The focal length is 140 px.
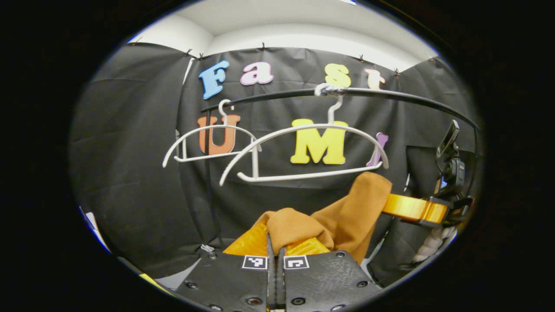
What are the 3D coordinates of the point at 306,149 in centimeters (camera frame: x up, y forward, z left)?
(5.7, 79.1, -16.8)

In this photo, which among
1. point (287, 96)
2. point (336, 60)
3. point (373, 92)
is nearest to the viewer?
point (373, 92)

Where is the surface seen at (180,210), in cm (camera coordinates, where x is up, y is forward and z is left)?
(-41.7, 72.8, 68.1)

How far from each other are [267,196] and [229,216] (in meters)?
0.327

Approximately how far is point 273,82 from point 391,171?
3.365 ft

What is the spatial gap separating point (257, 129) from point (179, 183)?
2.248 feet

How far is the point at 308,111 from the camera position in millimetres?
755

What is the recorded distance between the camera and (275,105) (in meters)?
0.764

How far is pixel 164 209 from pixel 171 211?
0.160 ft

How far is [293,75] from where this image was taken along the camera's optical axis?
72.3cm

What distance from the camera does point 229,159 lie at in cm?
78.9

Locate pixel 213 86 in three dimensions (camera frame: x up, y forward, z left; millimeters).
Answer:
(547, 734, 425)

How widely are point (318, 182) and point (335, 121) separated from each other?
1.372 feet

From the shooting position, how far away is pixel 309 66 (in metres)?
0.701

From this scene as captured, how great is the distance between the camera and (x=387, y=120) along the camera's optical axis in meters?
0.693

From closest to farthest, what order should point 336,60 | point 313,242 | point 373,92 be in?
1. point 313,242
2. point 373,92
3. point 336,60

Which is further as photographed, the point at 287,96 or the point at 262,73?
the point at 262,73

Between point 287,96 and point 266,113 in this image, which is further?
point 266,113

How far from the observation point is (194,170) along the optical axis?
81.5 cm

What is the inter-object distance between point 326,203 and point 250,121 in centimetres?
74.4

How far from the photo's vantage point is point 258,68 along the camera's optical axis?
71.8 centimetres

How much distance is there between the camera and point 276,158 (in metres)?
0.810

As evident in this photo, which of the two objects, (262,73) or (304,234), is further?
(262,73)
